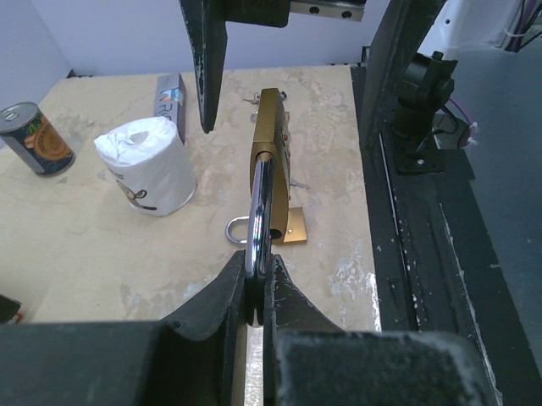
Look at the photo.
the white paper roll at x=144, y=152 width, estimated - 10.2 cm
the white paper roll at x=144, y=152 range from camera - 43.4 cm
